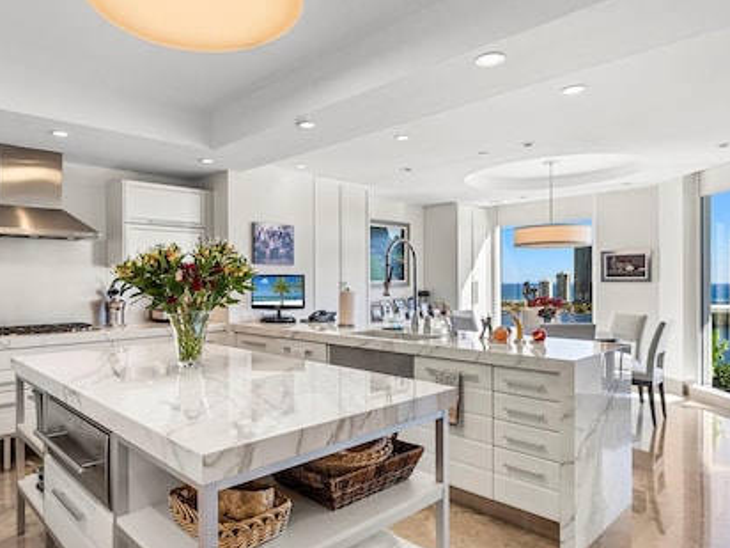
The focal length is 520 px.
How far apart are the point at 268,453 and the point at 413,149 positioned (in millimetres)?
4120

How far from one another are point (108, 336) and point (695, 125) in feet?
16.3

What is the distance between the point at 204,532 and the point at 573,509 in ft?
6.69

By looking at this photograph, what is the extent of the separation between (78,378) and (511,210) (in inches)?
299

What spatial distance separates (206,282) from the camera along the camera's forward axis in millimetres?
2065

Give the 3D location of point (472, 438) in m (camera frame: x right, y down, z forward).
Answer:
(0.58, 0.92, 2.92)

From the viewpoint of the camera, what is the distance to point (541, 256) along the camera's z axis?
829 cm

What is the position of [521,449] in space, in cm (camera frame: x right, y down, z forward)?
(79, 91, 273)

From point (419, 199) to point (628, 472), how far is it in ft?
17.1

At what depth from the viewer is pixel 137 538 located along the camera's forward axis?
52.5 inches

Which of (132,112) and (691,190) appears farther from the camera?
(691,190)

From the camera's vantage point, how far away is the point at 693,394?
248 inches

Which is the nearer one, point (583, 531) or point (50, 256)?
point (583, 531)

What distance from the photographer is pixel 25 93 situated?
10.1 feet

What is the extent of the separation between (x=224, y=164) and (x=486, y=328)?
279cm

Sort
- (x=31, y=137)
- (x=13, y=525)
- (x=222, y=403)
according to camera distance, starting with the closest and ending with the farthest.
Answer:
(x=222, y=403), (x=13, y=525), (x=31, y=137)

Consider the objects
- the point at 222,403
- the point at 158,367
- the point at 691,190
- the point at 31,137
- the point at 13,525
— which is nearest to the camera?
the point at 222,403

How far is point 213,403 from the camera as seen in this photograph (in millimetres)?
1550

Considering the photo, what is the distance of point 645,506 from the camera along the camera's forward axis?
10.4ft

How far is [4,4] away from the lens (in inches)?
93.7

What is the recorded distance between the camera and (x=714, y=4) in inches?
86.4

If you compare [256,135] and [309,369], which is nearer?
[309,369]

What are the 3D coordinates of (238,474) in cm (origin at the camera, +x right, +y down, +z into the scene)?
(-30, 47, 118)
